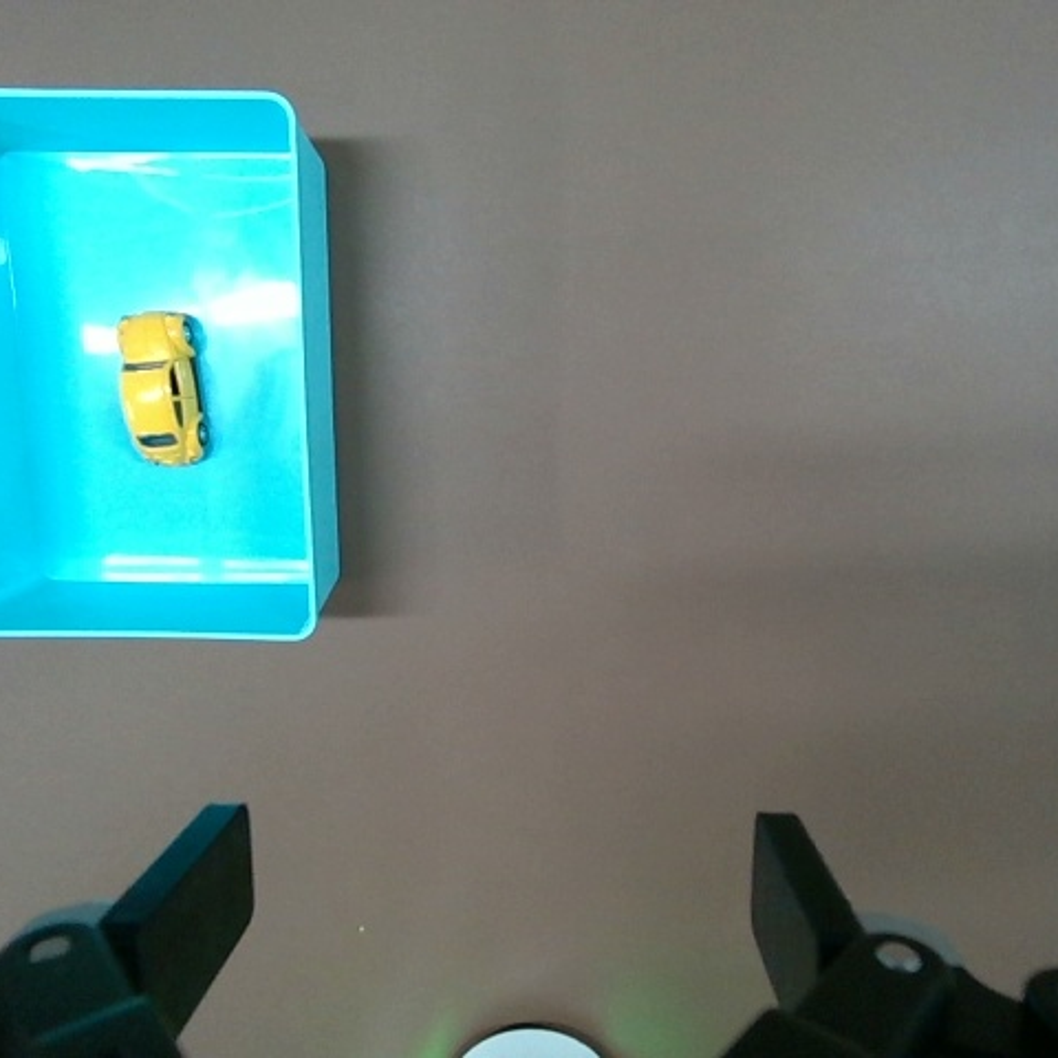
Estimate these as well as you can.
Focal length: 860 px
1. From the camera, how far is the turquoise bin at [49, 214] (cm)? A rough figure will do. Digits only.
58
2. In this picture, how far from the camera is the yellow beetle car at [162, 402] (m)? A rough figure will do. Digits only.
0.57
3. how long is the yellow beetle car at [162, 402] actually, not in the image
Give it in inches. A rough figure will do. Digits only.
4
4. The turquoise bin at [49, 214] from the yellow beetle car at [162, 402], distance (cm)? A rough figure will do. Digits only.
16
